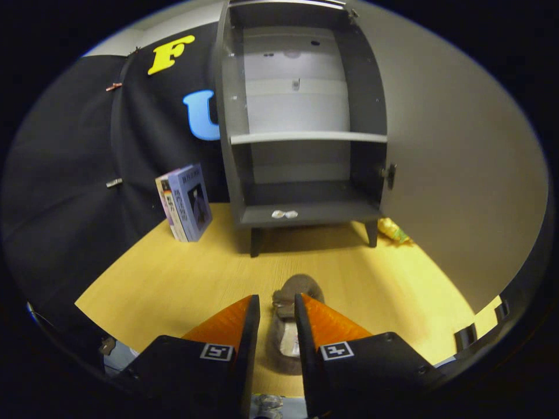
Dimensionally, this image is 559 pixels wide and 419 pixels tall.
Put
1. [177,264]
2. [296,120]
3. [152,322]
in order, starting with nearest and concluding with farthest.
[152,322] → [177,264] → [296,120]

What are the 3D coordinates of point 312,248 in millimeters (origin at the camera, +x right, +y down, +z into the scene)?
(90, 121, 497)

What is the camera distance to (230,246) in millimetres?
534

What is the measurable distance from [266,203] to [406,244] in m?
0.43

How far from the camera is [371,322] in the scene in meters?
0.26

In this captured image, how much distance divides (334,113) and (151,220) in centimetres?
108.3

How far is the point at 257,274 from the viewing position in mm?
421

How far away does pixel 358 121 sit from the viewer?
19.53 inches

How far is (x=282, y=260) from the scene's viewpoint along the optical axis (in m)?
0.46

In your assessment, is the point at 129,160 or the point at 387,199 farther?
the point at 129,160

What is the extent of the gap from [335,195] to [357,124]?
27.6 cm

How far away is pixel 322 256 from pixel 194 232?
38.8 centimetres

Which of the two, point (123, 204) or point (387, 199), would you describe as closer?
point (387, 199)

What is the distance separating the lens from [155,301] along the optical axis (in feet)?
1.06

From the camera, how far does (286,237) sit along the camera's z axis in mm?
555

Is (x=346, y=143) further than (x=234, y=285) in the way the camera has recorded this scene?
Yes

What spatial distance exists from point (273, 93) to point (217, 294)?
0.68 m

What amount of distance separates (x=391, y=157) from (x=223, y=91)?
36.0cm

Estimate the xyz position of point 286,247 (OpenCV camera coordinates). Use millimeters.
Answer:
(20, 118, 512)

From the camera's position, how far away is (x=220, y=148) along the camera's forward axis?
0.78m

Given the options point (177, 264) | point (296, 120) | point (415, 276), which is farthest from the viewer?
point (296, 120)

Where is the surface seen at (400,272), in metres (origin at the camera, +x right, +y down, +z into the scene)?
(0.296, 0.171, 0.372)

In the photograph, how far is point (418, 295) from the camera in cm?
29.4
